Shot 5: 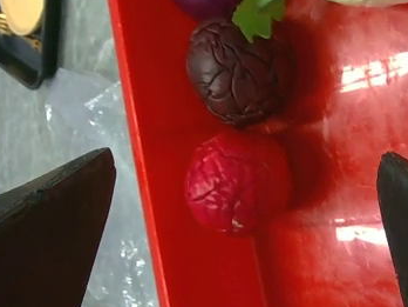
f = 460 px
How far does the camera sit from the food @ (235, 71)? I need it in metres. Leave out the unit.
0.255
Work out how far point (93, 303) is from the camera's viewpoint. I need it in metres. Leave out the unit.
0.580
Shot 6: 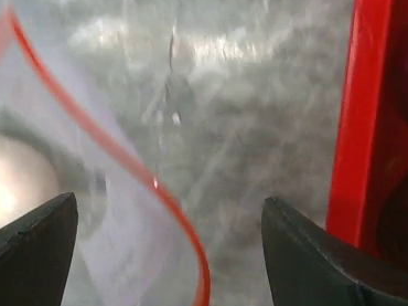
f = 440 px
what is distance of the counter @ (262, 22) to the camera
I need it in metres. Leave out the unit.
0.256
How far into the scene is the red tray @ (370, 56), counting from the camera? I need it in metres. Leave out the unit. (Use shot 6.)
0.172
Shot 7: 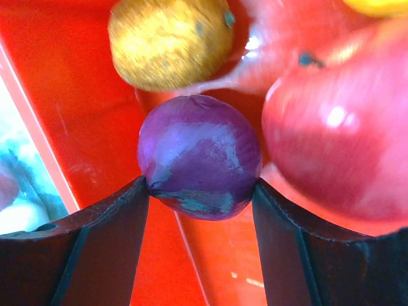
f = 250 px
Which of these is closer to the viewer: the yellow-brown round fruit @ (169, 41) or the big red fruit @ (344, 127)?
big red fruit
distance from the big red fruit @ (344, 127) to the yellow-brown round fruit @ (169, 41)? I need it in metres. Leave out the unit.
0.084
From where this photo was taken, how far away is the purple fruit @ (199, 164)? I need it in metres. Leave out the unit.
0.113
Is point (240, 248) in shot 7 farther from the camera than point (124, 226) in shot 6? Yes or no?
no
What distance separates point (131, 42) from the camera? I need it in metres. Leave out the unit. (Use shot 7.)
0.122
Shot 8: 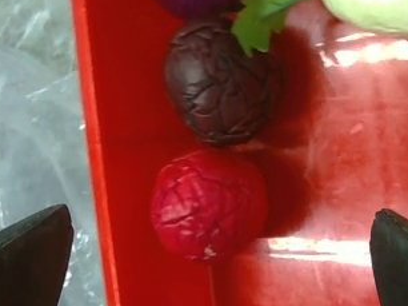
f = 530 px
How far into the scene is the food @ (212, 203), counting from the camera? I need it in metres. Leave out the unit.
0.266
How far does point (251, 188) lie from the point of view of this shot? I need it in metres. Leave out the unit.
0.276
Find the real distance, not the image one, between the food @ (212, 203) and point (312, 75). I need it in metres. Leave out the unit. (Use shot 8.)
0.091
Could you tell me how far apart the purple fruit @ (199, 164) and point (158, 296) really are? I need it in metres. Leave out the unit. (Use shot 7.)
0.133
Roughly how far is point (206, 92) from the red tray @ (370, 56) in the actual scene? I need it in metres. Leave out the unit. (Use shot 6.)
0.116
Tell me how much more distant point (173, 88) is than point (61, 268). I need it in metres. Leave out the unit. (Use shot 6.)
0.145
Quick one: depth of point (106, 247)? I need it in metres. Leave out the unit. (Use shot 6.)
0.300
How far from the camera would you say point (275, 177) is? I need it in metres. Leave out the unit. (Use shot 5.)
0.266
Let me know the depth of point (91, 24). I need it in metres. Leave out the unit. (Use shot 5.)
0.507
